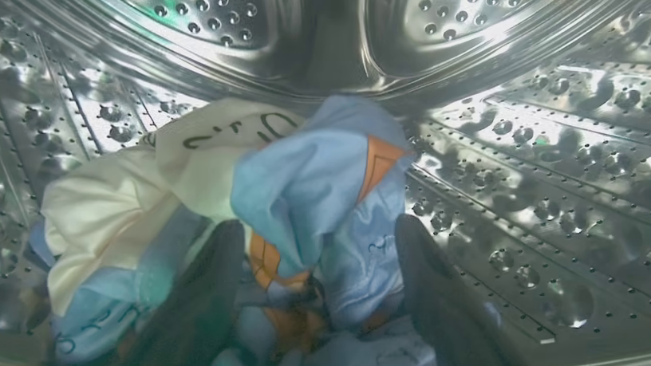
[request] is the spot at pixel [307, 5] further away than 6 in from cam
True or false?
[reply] true
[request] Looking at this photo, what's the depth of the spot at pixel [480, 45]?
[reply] approx. 302 mm
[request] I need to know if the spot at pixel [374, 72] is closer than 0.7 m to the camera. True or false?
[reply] true
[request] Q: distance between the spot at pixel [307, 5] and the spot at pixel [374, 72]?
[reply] approx. 75 mm
